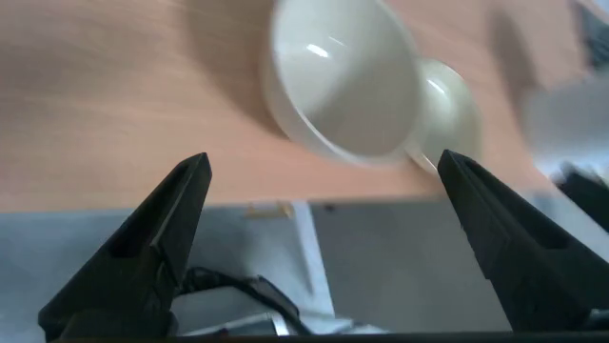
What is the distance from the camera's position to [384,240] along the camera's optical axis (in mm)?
781

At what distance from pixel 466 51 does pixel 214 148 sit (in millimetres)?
424

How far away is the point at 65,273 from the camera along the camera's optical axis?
2.454ft

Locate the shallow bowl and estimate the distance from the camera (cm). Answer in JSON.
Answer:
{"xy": [455, 110], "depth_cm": 39.4}

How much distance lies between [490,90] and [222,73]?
0.441 metres

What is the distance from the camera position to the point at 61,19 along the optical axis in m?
0.173

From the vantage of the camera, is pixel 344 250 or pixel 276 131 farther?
pixel 344 250

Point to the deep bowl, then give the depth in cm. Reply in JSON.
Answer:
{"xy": [347, 81], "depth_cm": 27.5}

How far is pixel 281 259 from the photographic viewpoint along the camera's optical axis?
3.588ft

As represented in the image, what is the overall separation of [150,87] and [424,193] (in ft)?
0.909

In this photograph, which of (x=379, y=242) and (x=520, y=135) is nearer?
(x=520, y=135)

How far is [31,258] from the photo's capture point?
0.713m

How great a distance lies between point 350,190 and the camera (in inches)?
10.76

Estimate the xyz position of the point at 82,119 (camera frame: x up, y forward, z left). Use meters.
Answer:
(0.030, 0.170, 0.123)

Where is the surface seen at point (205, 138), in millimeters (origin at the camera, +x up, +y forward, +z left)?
(24, 208, 66)

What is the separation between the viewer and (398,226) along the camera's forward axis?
739 mm

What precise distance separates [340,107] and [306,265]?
3.186 feet

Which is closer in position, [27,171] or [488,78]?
[27,171]

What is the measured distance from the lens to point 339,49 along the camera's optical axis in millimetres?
264
